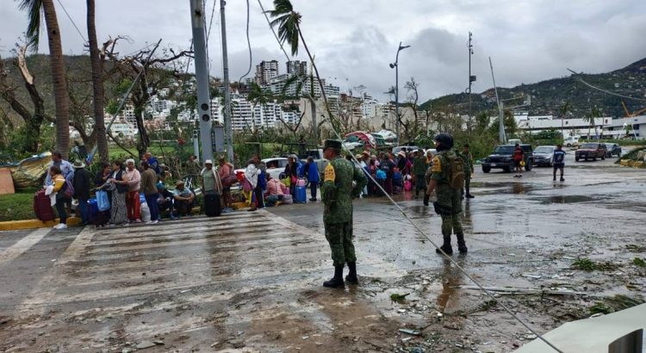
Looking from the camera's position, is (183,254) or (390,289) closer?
(390,289)

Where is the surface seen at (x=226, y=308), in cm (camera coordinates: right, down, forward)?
(-106, 145, 506)

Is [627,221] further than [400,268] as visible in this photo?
Yes

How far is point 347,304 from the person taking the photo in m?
5.08

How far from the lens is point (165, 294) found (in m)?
5.63

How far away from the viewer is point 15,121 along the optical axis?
1121 inches

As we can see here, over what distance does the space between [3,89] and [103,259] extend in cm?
1670

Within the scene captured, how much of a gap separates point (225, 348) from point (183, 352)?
1.14ft

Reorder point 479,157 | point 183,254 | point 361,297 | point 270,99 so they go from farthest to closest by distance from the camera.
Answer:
point 479,157 → point 270,99 → point 183,254 → point 361,297

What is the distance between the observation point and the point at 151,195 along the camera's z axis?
11.8m

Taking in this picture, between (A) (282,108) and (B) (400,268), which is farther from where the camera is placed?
(A) (282,108)

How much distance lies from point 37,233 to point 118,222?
172cm

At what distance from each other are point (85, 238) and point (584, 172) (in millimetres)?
26352

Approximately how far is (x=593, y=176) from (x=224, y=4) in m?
19.6

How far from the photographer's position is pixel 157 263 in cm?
724

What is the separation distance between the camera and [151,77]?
2255 cm

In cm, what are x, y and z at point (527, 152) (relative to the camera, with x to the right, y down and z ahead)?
(1361, -158, 3077)

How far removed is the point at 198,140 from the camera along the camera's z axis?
21.1 m

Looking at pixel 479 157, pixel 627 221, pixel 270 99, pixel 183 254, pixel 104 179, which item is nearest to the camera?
pixel 183 254

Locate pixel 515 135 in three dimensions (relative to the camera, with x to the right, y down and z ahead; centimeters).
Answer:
(2390, -508, 5741)

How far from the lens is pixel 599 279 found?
227 inches

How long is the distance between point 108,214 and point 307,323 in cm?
861

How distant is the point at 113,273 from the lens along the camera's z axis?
675cm
